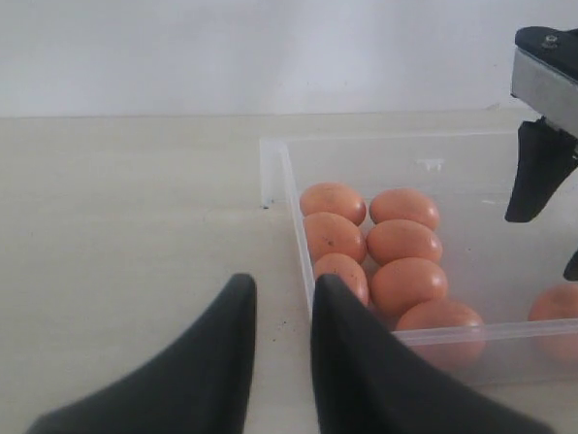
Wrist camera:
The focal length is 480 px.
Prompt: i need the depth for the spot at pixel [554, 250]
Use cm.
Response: about 40.0 centimetres

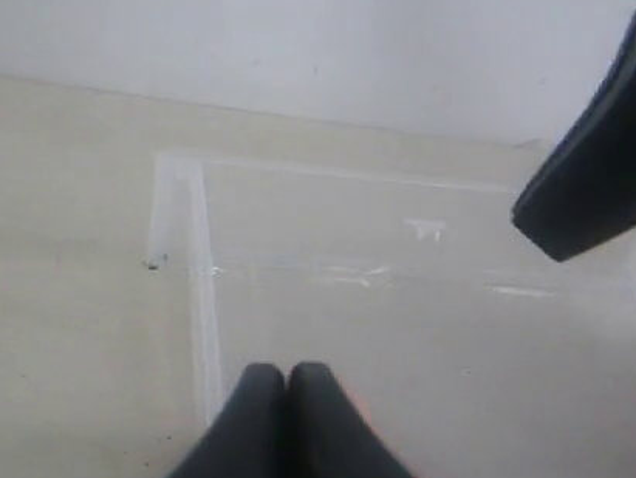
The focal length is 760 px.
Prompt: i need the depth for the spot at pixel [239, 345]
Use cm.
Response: about 35.9 centimetres

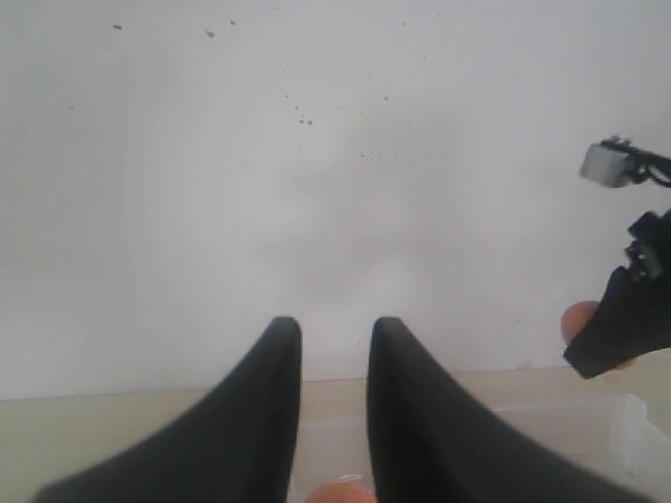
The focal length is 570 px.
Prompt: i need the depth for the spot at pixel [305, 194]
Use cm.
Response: about 59.7 centimetres

